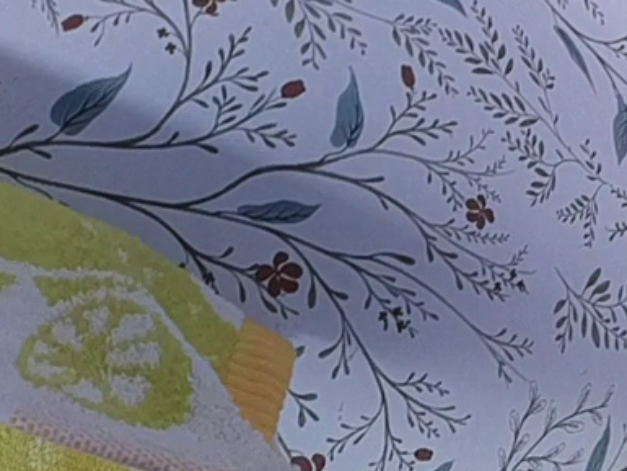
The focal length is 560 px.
Does the camera see the spot at pixel column 608, row 388 at a greater distance than the spot at pixel column 316, row 228?
A) Yes B) No

A

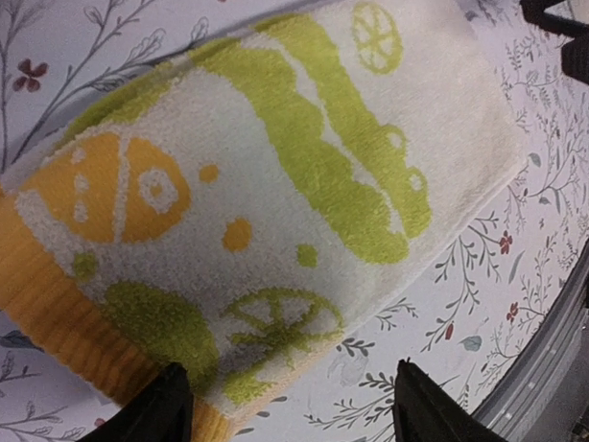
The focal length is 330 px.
Does the camera see the spot at pixel column 452, row 282 at a greater distance than the spot at pixel column 340, row 108?
A) No B) Yes

B

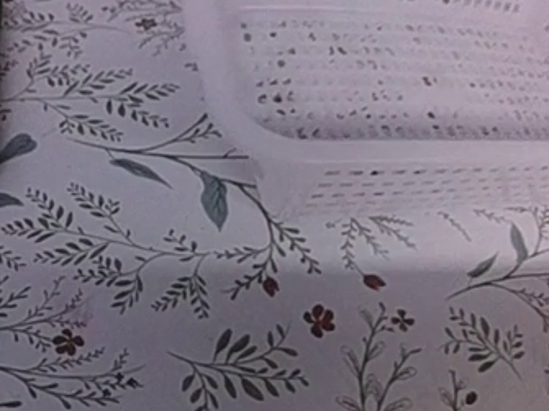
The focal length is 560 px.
Does the camera see the spot at pixel column 135, row 316 at a greater distance than the spot at pixel column 346, row 10?
A) Yes B) No

B

